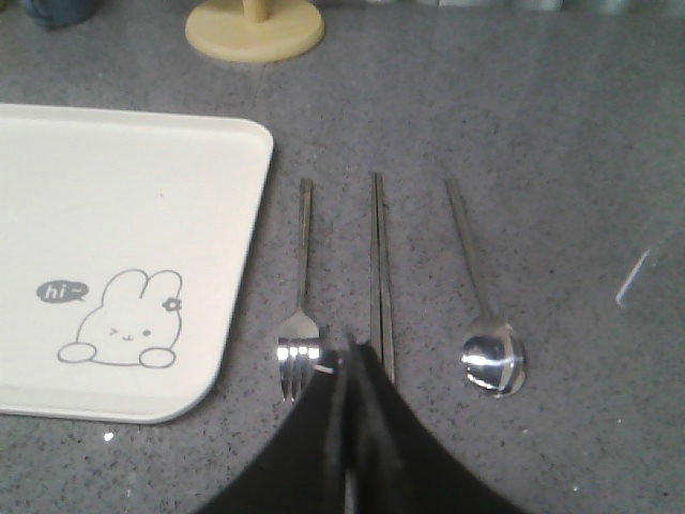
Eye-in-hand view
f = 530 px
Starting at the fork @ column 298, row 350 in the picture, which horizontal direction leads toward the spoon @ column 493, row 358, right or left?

Right

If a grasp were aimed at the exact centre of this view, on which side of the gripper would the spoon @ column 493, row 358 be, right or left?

Right

